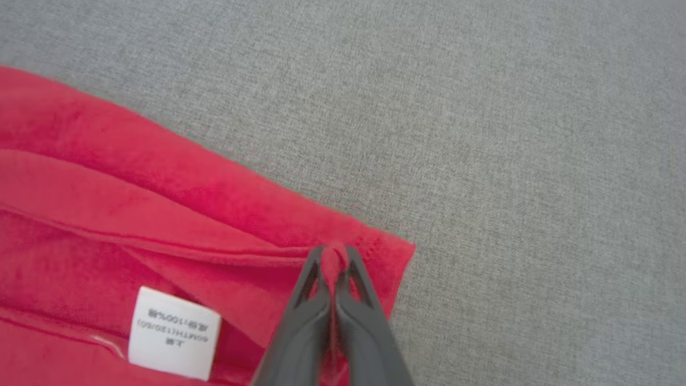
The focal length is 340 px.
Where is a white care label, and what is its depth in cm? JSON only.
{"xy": [174, 332], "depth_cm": 10.0}
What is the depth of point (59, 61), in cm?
14.8
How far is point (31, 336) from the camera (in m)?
0.112
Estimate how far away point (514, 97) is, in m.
0.171
